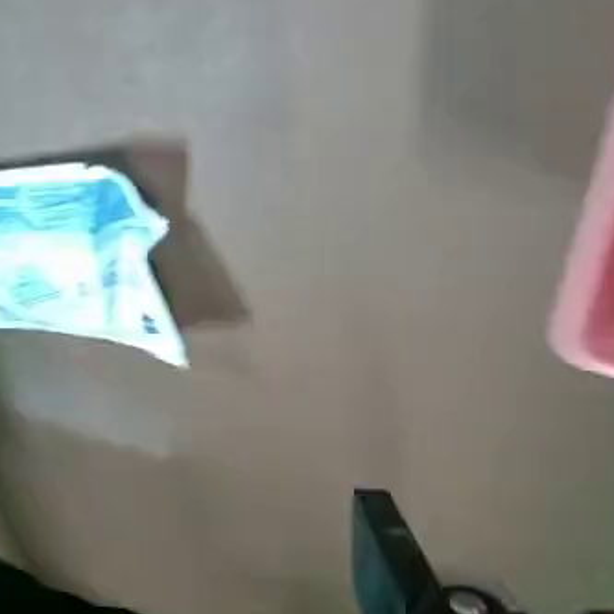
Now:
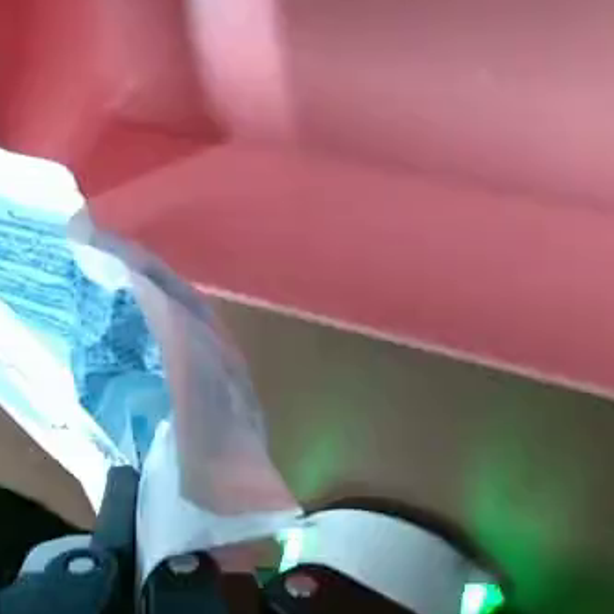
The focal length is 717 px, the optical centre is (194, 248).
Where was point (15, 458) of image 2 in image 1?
[217, 601]
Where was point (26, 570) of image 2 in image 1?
on the gripper
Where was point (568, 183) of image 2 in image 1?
out of view
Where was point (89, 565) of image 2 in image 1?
on the gripper
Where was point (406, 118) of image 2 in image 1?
out of view
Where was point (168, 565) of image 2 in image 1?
on the gripper
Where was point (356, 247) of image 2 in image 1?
out of view
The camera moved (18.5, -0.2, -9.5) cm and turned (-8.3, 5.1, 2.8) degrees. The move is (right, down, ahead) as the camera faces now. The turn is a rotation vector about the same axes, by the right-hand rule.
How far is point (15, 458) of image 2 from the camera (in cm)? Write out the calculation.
Same point in image 1: (217, 601)
Lens distortion: small
Without the rotation = (217, 601) rotated by (8.3, -5.1, -2.8) degrees = (167, 480)
Shift in x = 167 - 15 = 152 px
Pixels from centre = 167 - 194 = -27 px
Depth = (focal length * move right - pixels from centre * move ahead) / shift = (717 * 18.5 - (-27) * (-9.5)) / 152 = (13264.5 - 256.5) / 152 = 13008 / 152 = 85.6 cm
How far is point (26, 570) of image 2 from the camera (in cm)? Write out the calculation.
Same point in image 1: it moves with the camera, so can't triangulate
Estimated depth: about 10.8 cm
